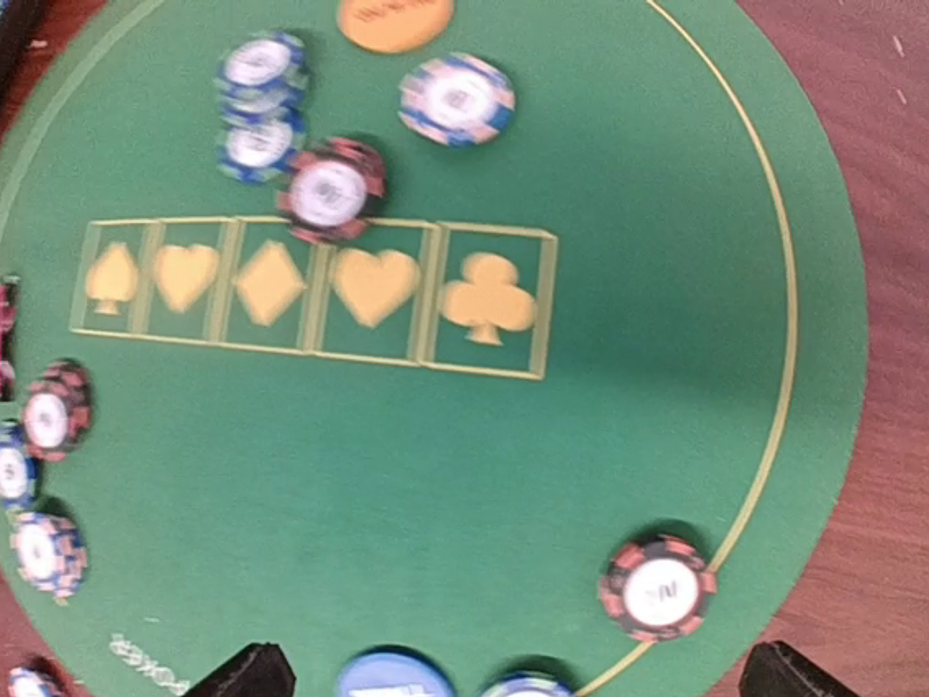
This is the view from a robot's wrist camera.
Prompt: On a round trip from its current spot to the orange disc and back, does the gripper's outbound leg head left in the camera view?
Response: yes

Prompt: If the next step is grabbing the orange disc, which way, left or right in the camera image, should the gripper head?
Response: left

